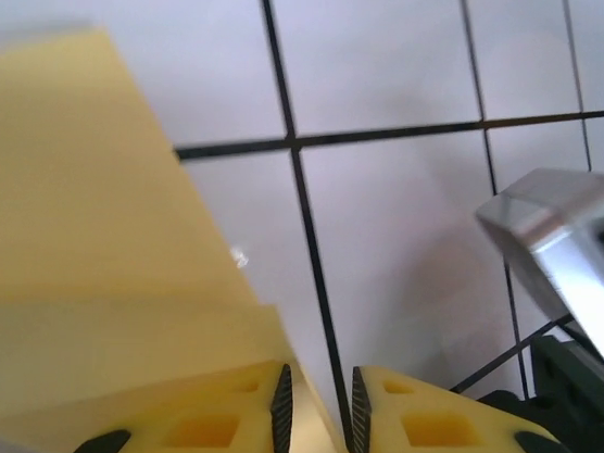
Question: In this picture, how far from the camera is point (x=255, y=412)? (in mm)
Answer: 71 millimeters

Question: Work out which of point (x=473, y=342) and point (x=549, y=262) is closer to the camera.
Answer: point (x=549, y=262)

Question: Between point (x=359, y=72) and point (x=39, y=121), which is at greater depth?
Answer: point (x=359, y=72)

